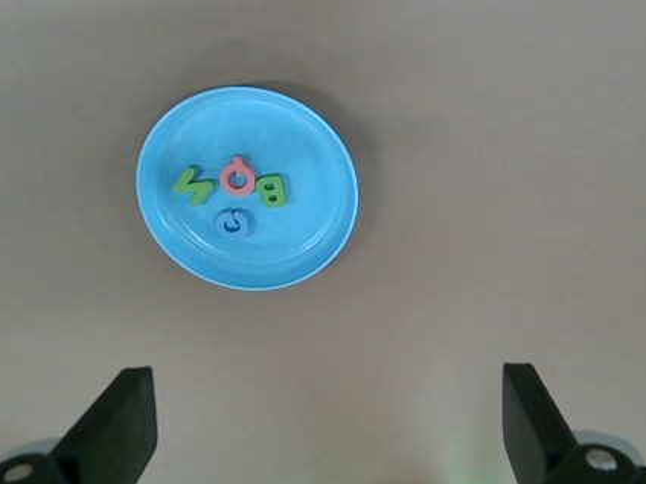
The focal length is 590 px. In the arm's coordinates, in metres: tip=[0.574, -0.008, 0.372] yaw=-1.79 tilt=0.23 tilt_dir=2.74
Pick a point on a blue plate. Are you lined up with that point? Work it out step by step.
Blue plate: pixel (310, 241)
Going straight down, the gripper lands at: (368, 85)
Offset right in the picture ≈ -0.056 m
Offset up in the picture ≈ -0.149 m
Picture right, in the arm's axes = (cos(yaw), sin(yaw)) = (cos(-1.79), sin(-1.79)) = (-0.217, -0.976)
Picture up, in the arm's axes = (-sin(yaw), cos(yaw)) = (0.976, -0.217)
Move = offset right × picture right + offset up × picture up = -0.056 × (-0.217, -0.976) + (-0.149) × (0.976, -0.217) = (-0.133, 0.087) m
Goal = tip + move = (0.574, -0.008) + (-0.133, 0.087) = (0.441, 0.079) m
Length of the move = √((-0.133)² + 0.087²) = 0.159 m
Lined up (within 0.02 m)? 0.159 ≥ 0.02, so no
